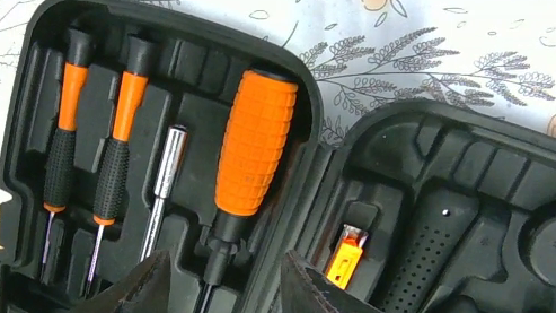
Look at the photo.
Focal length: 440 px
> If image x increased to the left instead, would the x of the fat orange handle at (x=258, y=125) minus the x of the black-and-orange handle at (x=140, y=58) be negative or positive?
Negative.
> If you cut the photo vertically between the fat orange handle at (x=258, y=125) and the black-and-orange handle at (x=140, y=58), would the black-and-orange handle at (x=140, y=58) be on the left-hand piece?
Yes.
